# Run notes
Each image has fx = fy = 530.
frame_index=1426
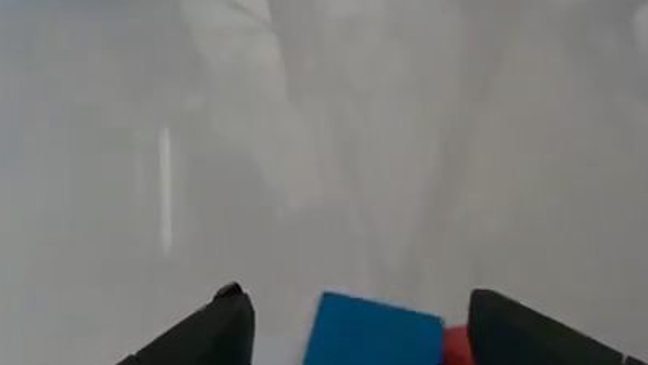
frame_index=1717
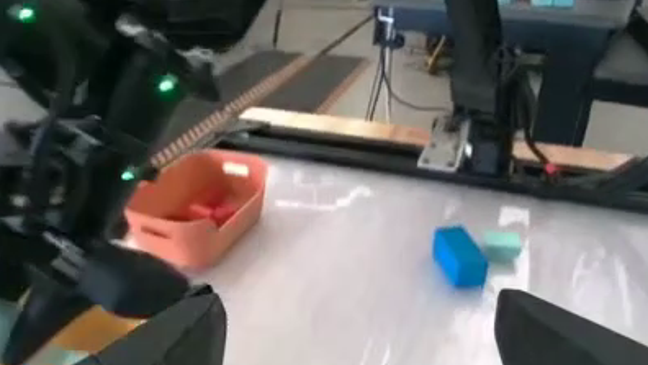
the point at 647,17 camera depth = 106.7cm
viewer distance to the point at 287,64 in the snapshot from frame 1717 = 378.6cm
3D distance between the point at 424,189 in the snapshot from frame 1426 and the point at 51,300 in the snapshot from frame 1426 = 12.0cm
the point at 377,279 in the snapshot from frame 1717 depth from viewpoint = 49.8cm
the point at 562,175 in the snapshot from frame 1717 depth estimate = 66.6cm
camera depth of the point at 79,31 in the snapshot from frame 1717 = 27.2cm
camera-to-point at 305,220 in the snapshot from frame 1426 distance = 16.8cm
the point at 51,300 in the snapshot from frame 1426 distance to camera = 14.9cm
